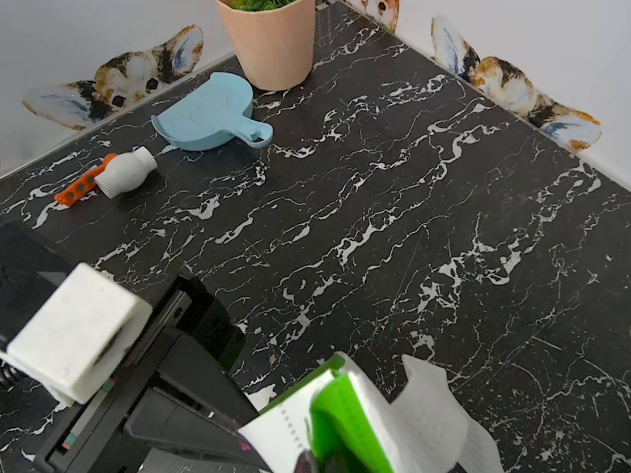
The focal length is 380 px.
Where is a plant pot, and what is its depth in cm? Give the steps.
Pixel: (272, 37)
Opposite edges: (224, 23), (314, 23)
Size in the image = 314 − 224 = 90 px
Actual size ≈ 12.0 cm
Distance = focal length × actual size / size in the image = 380 × 12.0 / 90 = 50.7 cm
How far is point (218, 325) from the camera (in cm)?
22.2
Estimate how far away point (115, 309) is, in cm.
11.8
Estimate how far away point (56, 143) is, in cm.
62.7
